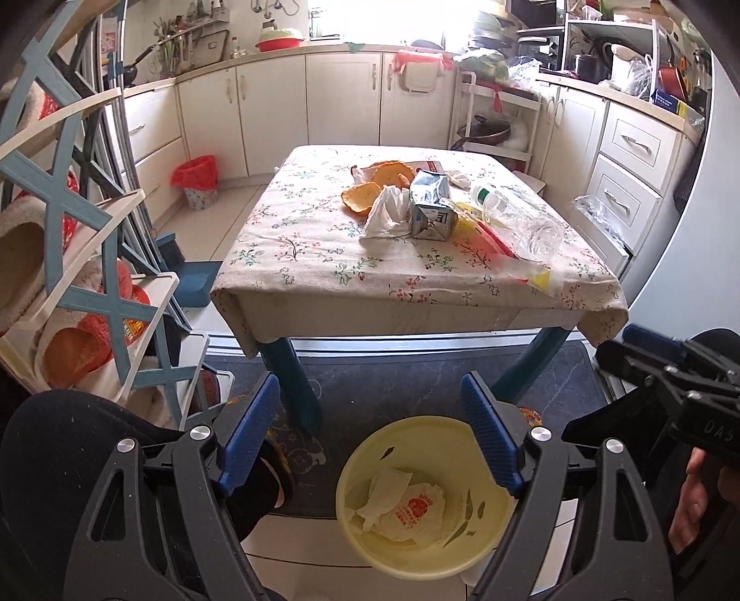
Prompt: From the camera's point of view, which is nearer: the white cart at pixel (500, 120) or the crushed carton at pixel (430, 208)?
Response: the crushed carton

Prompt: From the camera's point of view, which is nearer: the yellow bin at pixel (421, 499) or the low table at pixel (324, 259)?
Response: the low table

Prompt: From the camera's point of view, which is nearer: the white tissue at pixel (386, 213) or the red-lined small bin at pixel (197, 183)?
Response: the white tissue

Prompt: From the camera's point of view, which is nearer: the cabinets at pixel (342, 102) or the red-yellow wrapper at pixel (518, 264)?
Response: the red-yellow wrapper

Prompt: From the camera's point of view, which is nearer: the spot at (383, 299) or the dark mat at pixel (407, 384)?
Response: the spot at (383, 299)

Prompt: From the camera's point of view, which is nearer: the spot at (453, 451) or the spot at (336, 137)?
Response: the spot at (453, 451)

